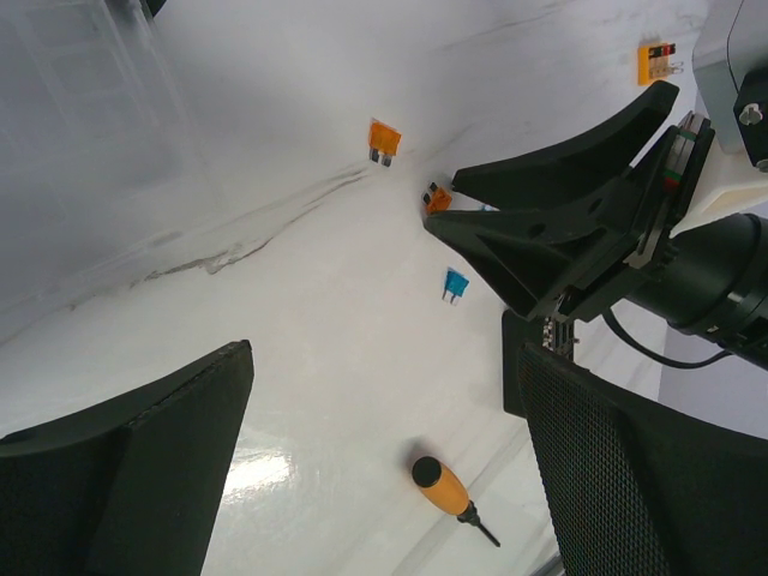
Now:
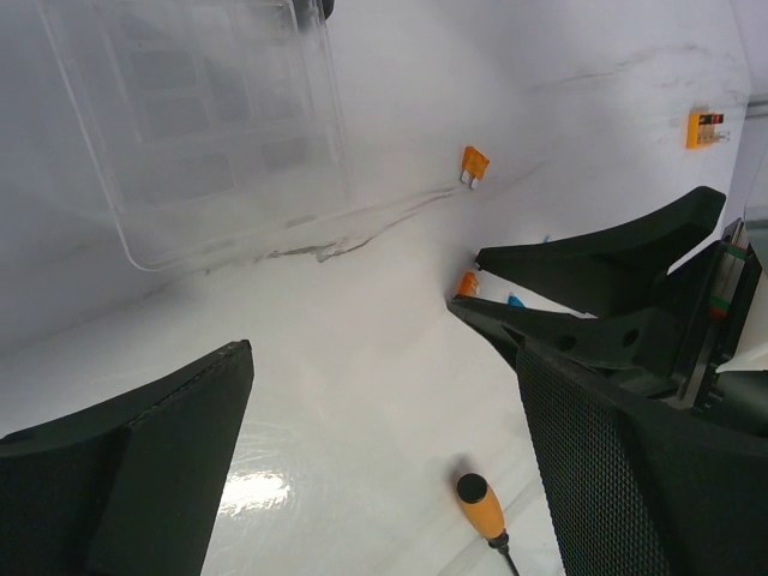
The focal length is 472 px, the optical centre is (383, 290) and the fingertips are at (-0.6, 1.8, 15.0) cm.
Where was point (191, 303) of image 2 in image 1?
[65, 340]
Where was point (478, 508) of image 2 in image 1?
[435, 490]
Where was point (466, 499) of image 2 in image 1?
[421, 484]
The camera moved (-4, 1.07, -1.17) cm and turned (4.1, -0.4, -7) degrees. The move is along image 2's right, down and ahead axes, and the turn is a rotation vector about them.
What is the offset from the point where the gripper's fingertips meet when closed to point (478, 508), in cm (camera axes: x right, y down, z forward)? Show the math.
Same point in image 1: (435, 490)
Lens distortion: small
With the camera's turn undone = (435, 490) rotated by (-4.1, 0.4, 7) degrees = (412, 537)
Disparity in x = 412 − 478 = -66 px
Pixels from centre = 412 − 383 = 29 px
Depth = (focal length × move right − pixels from centre × move ahead) / disparity = (472 × (-4) − 29 × (-1.17)) / (-66) = (-1888 − (-33.93)) / (-66) = -1854.07 / (-66) = 28.1 cm
Right of the camera ≈ 5.7 cm
Down from the camera ≈ 13.2 cm
From the fingertips = (right, down, depth) − fingertips = (5.7, 13.2, 28.1) − (-0.6, 1.8, 15.0) = (6.3, 11.4, 13.1) cm
Between the fingers? no
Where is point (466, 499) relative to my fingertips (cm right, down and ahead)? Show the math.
Same point in image 1: (421, 484)
Lens distortion: small
With the camera's turn undone = (421, 484) rotated by (-4.1, 0.4, 7) degrees = (399, 528)
Disparity in x = 399 − 466 = -67 px
Pixels from centre = 399 − 383 = 16 px
Depth = (focal length × move right − pixels from centre × move ahead) / disparity = (472 × (-4) − 16 × (-1.17)) / (-67) = (-1888 − (-18.72)) / (-67) = -1869.28 / (-67) = 27.9 cm
Right of the camera = (x − centre x) × depth / focal length = (466 − 383) × 27.9 / 472 = 4.9 cm
Down from the camera = (y − centre y) × depth / focal length = (499 − 290) × 27.9 / 472 = 12.4 cm
From the fingertips = (right, down, depth) − fingertips = (4.9, 12.4, 27.9) − (-0.6, 1.8, 15.0) = (5.5, 10.6, 12.9) cm
Between the fingers? no
